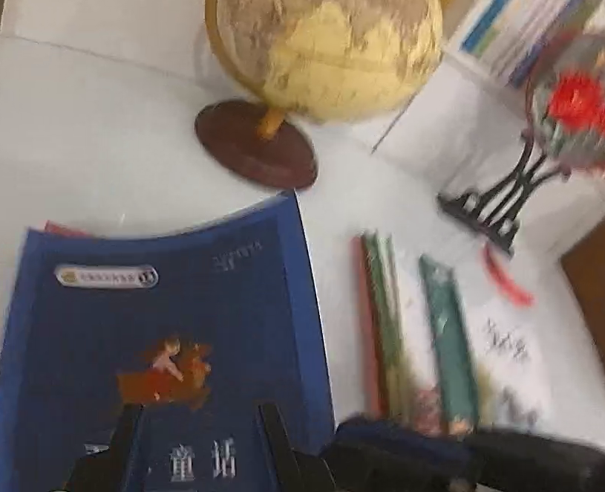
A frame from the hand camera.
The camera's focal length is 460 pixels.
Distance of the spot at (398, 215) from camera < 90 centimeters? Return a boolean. true
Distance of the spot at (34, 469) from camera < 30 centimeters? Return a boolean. true
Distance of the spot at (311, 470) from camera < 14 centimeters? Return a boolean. true
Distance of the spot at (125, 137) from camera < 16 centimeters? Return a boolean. false
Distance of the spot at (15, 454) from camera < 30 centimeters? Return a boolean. true
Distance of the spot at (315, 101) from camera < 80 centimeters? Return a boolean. true
